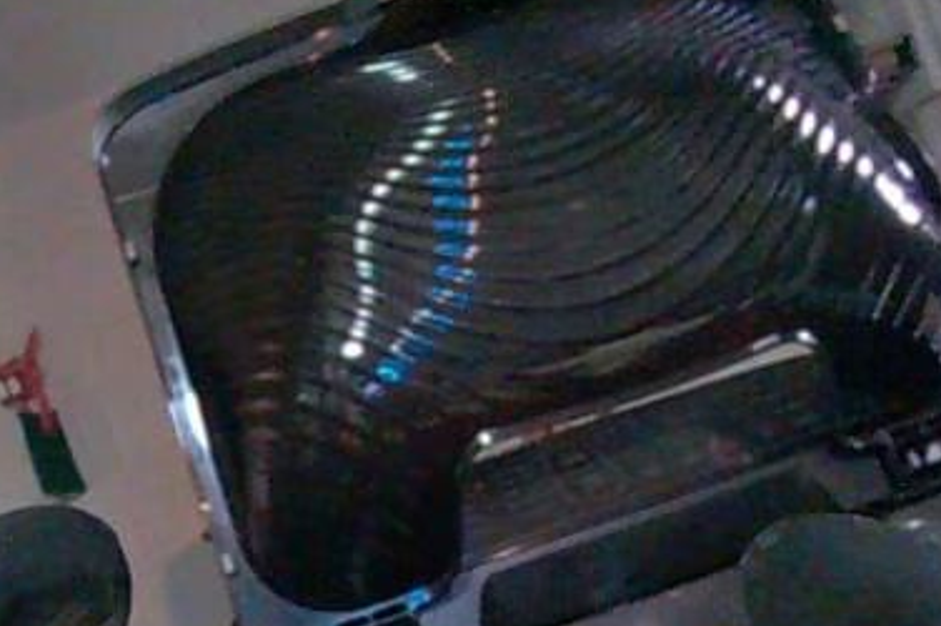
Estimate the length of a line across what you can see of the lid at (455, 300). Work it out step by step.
Actual size ~ 47.4 cm
Edges: (170, 394), (917, 150)
Size in pixels = sqrt((917 - 170)**2 + (394 - 150)**2) = 786 px
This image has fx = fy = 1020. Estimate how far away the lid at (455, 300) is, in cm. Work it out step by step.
Distance from the camera = focal length * actual size / size in pixels = 1020 * 47.4 / 786 = 61.5 cm
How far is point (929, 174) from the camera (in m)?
0.606
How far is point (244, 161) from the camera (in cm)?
64.1
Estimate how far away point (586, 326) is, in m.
0.586
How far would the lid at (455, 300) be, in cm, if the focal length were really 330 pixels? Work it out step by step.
Distance from the camera = focal length * actual size / size in pixels = 330 * 47.4 / 786 = 19.9 cm
